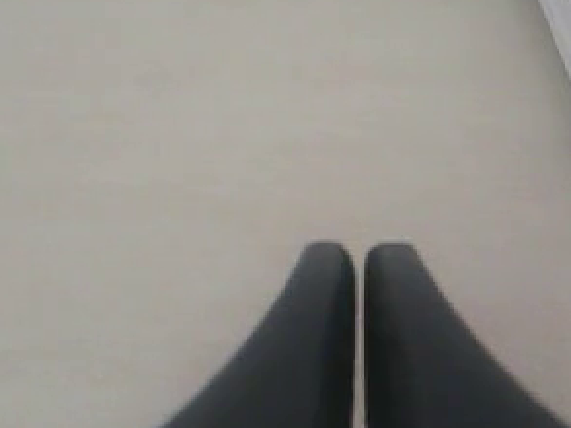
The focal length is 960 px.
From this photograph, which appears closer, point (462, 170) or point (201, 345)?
point (201, 345)

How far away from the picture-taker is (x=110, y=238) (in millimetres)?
418

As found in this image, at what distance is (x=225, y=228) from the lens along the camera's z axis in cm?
42.0

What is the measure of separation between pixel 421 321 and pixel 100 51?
47.2cm

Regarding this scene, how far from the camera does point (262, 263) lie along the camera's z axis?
40.2 centimetres

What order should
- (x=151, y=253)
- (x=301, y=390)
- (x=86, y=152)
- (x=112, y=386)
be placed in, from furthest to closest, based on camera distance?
(x=86, y=152) → (x=151, y=253) → (x=112, y=386) → (x=301, y=390)

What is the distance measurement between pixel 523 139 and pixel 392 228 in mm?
95

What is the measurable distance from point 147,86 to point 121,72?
0.020 m

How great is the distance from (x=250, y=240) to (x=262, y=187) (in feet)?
0.118

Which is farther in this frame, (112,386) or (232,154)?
(232,154)

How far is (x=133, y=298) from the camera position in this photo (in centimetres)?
38.9

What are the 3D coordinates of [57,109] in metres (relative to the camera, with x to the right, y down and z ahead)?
(-0.115, -0.053, 0.495)

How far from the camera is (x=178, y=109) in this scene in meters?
0.491

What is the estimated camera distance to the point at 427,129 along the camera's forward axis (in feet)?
1.554

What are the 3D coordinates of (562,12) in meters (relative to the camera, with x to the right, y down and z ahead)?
(0.146, -0.106, 0.490)

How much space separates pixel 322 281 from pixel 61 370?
277mm

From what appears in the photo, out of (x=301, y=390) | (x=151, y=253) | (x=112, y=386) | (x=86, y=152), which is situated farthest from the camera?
(x=86, y=152)

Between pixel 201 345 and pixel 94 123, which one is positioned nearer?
pixel 201 345

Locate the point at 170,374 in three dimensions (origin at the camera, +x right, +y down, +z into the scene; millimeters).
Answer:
(-41, 57, 359)

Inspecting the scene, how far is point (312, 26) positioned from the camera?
21.90 inches

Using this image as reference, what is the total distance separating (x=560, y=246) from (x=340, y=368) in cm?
33.5

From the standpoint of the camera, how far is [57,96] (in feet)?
1.656

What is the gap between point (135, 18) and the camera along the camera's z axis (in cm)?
56.8
